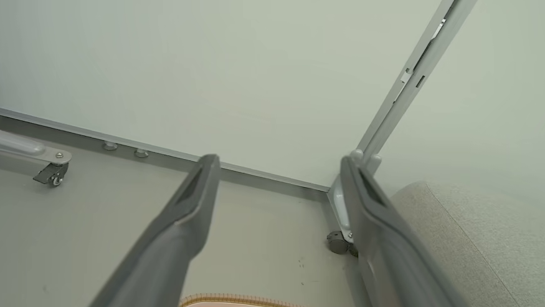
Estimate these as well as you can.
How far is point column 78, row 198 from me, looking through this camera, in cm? Approximately 69.3 centimeters
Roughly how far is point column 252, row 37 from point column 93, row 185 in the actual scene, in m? Approximately 0.525 meters
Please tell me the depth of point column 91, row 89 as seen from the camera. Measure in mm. Approximately 715 millimeters
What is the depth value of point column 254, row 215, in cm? Approximately 85.5 centimeters
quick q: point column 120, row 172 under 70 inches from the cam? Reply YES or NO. YES
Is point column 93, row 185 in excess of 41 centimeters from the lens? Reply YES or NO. YES
